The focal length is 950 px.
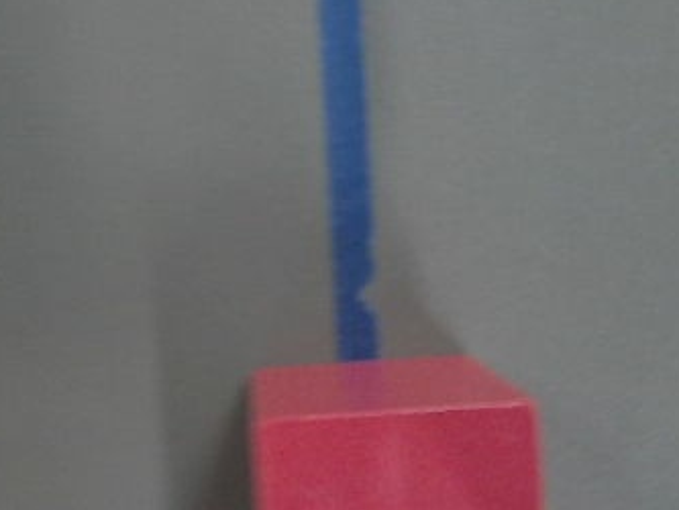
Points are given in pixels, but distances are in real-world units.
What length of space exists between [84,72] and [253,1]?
0.04 metres

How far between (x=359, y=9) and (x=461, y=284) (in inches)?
2.62

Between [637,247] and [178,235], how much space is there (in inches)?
4.12

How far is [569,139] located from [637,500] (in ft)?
0.28

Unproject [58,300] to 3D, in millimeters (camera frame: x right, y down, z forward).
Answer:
(-63, 10, 210)

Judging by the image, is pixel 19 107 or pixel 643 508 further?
pixel 643 508

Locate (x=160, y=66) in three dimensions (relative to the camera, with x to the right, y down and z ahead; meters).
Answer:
(-0.040, -0.042, 0.208)

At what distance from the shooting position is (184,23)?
20.7 cm

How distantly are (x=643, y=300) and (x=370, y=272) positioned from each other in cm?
6.3

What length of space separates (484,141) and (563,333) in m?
0.05

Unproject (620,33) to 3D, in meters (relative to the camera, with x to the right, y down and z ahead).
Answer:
(0.064, -0.051, 0.216)

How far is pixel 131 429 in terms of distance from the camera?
0.21 metres

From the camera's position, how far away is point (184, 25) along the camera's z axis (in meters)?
0.21

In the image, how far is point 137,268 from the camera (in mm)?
211

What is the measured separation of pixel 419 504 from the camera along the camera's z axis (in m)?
0.17

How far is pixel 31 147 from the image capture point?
0.21m

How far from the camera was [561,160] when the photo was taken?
21.7 cm

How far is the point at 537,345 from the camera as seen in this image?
221mm

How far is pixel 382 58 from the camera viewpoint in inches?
8.34
